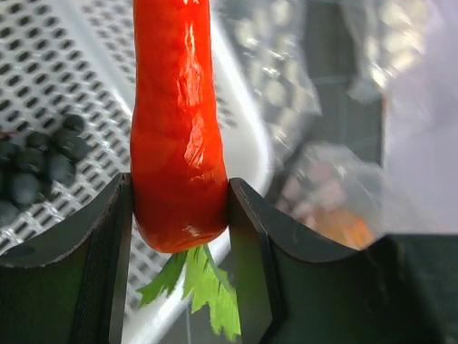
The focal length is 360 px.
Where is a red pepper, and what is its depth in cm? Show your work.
Position in the image: (180, 175)
Endpoints: (136, 87), (212, 81)
Apparent size = √((212 − 136)² + (87 − 81)²) = 76 px
True size ≈ 2.8 cm
Distance = focal length × true size ÷ apparent size = 360 × 2.8 ÷ 76 = 13.3 cm
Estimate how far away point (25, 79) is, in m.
0.25
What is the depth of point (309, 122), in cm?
47.9
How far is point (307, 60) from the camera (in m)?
0.46
